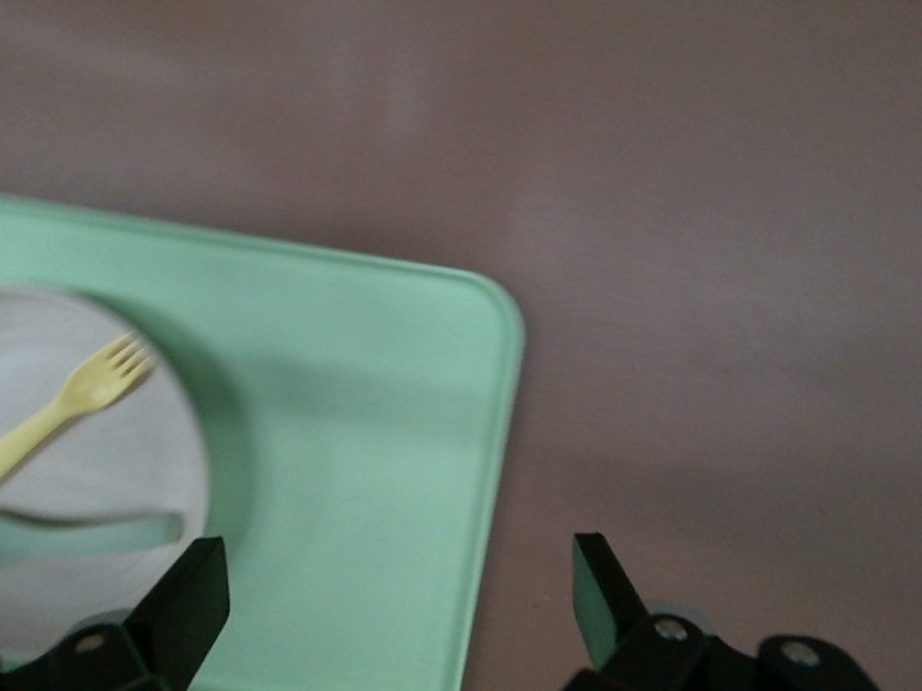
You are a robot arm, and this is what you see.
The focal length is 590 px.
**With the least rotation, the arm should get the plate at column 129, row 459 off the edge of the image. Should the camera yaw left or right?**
Right

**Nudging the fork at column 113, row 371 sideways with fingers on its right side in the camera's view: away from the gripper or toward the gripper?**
Away from the gripper

